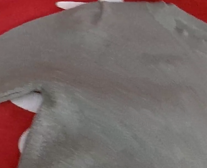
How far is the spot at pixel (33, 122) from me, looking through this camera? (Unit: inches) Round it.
Roughly 7 in from the viewpoint.
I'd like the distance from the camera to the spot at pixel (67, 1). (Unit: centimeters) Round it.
The spot at pixel (67, 1) sits about 30 cm away.
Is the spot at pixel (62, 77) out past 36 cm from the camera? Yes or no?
No
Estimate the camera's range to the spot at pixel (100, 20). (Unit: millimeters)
About 257 mm.
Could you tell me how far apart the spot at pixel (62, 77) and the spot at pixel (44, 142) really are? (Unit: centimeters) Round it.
Around 8 cm.
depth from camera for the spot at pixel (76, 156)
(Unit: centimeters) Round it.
About 17 cm.
